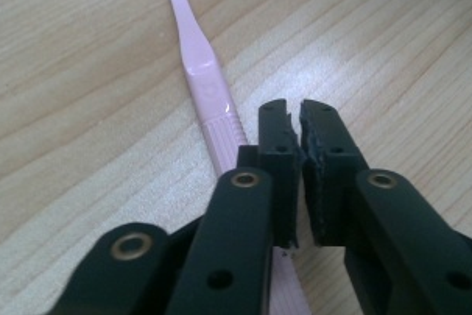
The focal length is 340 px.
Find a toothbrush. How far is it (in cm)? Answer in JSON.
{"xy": [209, 89], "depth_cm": 11.8}
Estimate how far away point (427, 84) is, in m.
0.131
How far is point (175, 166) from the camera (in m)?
0.111
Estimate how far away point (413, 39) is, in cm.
13.8
